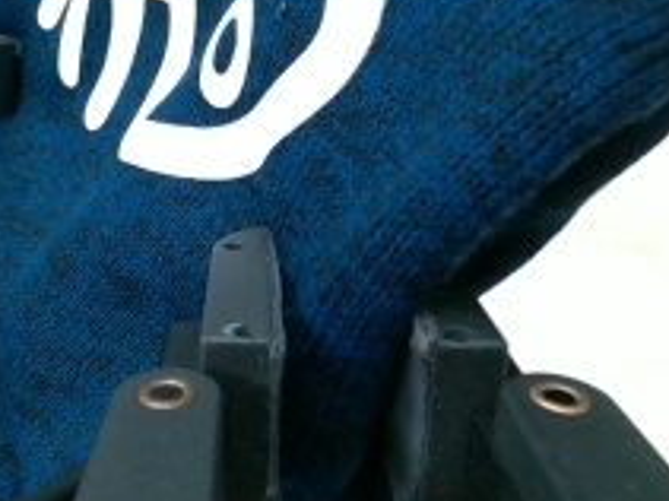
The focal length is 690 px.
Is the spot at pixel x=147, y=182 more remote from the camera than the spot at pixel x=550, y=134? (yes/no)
yes
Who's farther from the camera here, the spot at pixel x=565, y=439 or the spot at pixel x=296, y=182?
the spot at pixel x=296, y=182
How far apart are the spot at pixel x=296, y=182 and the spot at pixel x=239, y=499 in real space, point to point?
about 0.039 metres
